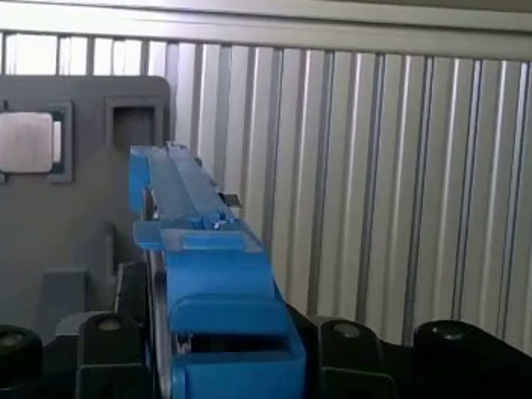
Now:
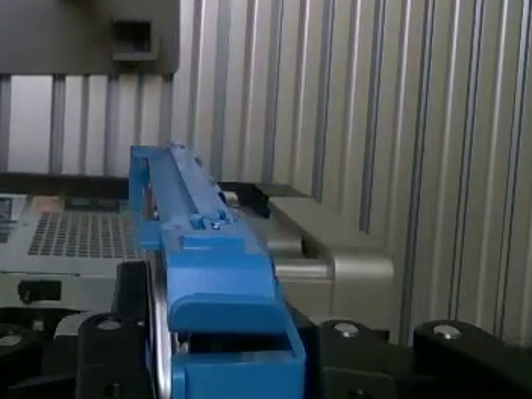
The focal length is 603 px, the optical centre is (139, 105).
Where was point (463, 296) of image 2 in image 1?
out of view
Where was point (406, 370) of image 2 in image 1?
on the gripper
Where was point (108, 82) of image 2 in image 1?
hidden
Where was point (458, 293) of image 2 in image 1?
out of view
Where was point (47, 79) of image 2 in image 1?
hidden
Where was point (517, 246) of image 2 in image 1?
out of view
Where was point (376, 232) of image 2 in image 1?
out of view
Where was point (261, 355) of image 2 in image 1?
on the gripper
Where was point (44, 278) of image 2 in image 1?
out of view
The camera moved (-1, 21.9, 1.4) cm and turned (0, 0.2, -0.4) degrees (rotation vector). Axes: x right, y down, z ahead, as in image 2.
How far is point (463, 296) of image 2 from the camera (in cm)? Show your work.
Same point in image 1: out of view, so can't triangulate
Depth: about 48.0 cm
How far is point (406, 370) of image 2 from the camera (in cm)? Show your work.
Same point in image 1: it moves with the camera, so can't triangulate
Depth: about 10.9 cm
